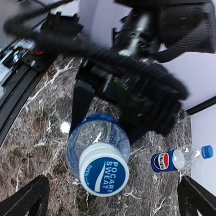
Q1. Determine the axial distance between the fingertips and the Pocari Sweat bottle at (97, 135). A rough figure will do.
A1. About 4 cm

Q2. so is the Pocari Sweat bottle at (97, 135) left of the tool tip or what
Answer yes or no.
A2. Yes

